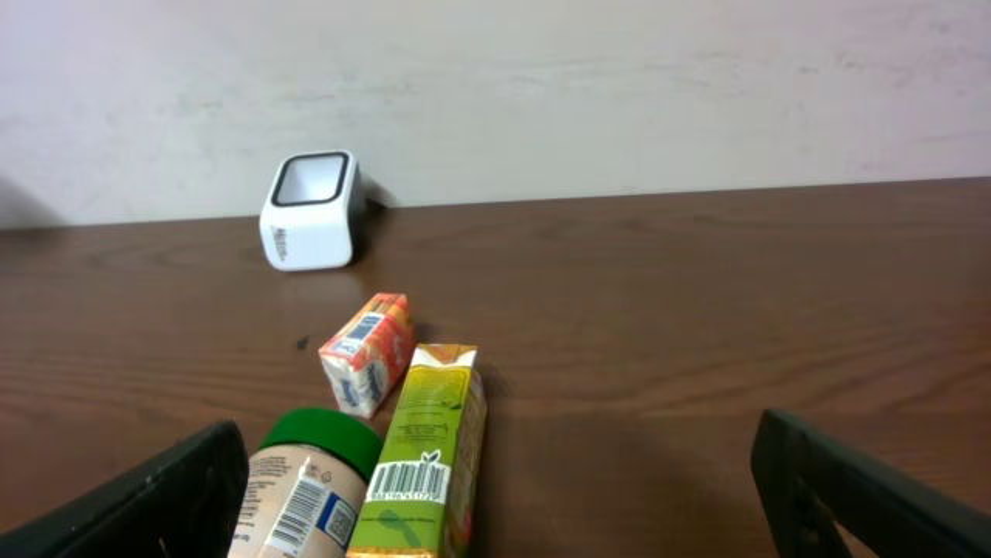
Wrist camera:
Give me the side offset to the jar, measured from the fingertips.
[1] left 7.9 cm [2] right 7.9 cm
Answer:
1
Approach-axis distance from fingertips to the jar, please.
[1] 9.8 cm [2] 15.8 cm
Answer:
1
